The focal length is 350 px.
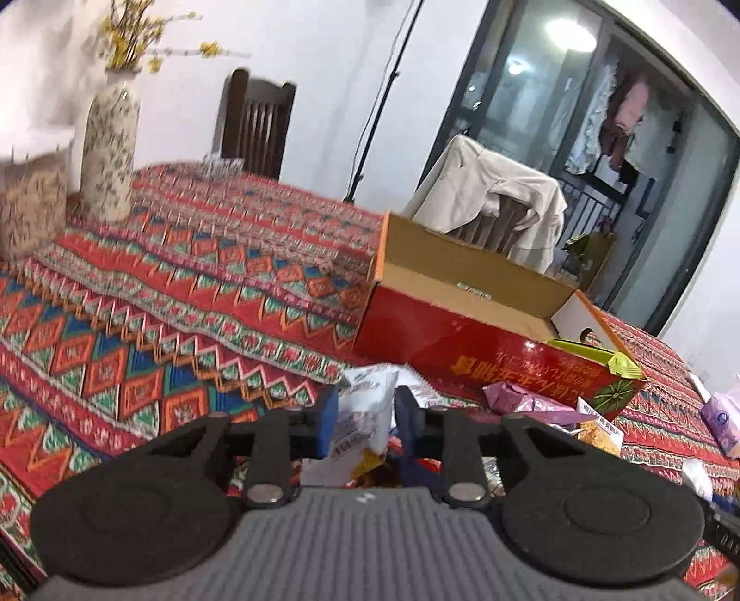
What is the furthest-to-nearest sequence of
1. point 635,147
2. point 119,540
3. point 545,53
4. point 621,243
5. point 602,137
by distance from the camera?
point 621,243, point 602,137, point 635,147, point 545,53, point 119,540

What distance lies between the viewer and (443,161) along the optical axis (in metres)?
1.142

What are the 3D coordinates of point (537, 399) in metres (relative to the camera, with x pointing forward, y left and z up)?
(0.235, -0.130, -0.070)

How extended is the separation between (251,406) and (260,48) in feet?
3.039

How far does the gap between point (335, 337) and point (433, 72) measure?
5.928 feet

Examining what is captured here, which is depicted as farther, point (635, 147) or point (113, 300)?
point (635, 147)

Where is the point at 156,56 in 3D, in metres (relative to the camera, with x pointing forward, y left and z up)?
(0.303, 0.283, 0.337)

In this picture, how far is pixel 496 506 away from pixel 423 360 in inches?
9.29

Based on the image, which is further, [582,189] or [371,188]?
[582,189]

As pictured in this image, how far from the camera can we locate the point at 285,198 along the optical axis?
592mm

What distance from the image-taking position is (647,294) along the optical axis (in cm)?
207.2

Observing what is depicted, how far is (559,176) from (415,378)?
6.914 feet

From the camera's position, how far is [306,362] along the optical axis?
10.52 inches

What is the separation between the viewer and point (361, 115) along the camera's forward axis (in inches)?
65.32

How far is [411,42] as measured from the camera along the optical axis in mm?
1398

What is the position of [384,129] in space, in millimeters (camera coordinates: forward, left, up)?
(1634, -87, 932)

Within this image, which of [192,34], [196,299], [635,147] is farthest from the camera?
[635,147]

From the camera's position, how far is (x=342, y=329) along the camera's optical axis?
31.9 centimetres

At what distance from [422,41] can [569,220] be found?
3008 mm

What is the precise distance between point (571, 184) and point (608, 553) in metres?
4.254

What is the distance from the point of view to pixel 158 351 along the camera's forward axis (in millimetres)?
218

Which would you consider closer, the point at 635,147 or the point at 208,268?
the point at 208,268

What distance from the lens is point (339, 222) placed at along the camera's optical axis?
0.566 m
